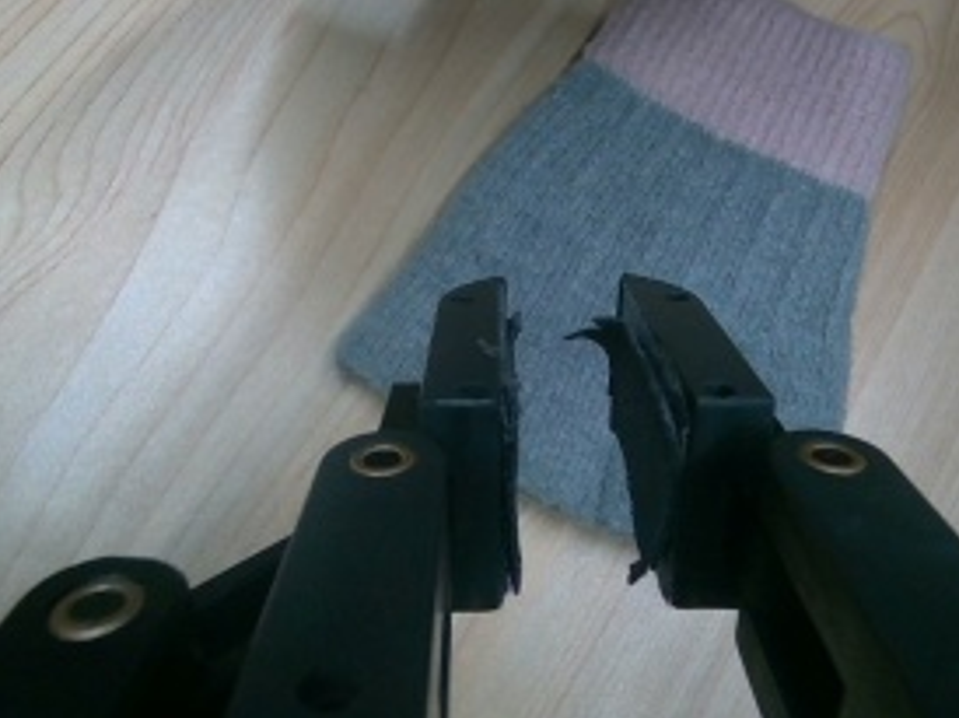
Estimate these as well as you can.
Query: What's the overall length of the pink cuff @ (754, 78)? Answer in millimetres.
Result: I'd put the pink cuff @ (754, 78) at 88 millimetres.
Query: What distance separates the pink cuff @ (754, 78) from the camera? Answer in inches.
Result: I'd say 8.5 inches.
